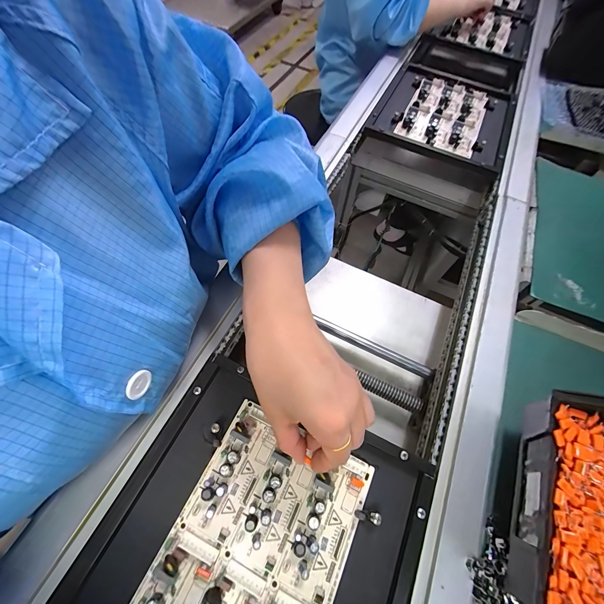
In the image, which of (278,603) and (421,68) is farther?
(421,68)

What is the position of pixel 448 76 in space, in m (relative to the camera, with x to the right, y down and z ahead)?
(0.276, -0.425, 0.551)

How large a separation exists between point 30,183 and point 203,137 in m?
0.135

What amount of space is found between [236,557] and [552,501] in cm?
23.8

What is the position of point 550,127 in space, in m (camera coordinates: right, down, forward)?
(0.423, -0.297, 0.497)

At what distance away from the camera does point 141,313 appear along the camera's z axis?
7.70 inches

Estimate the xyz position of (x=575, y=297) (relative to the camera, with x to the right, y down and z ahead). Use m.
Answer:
(0.335, -0.006, 0.358)

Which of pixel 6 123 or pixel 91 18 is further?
pixel 91 18

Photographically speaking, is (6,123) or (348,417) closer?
(6,123)

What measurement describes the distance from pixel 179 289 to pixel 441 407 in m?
0.278

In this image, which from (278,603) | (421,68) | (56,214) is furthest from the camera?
(421,68)

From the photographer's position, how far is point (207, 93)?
231 millimetres

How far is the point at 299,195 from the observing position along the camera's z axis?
22.9 cm

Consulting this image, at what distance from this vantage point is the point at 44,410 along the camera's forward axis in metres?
0.157

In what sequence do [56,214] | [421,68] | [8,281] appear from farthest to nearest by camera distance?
[421,68]
[56,214]
[8,281]

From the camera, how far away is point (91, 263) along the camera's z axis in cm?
17.1

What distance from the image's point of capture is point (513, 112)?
510mm

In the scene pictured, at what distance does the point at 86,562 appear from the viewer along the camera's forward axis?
0.224 metres

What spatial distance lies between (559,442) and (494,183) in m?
0.383

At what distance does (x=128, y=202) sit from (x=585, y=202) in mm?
637

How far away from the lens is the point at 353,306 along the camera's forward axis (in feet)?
1.570

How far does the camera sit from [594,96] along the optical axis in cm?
49.4

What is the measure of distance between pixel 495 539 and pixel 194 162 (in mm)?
403
